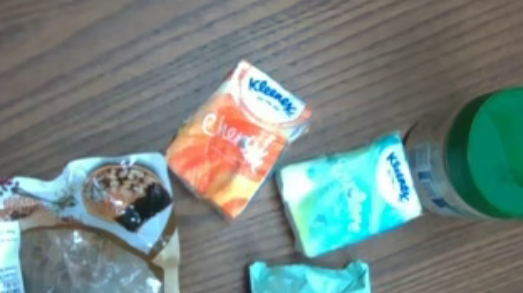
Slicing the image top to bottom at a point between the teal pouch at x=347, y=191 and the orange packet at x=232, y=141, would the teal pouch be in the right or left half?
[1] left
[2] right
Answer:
2
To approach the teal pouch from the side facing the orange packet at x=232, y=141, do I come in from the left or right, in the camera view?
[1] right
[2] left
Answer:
2
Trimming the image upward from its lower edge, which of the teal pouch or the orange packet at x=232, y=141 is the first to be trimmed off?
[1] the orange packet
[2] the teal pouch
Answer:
2
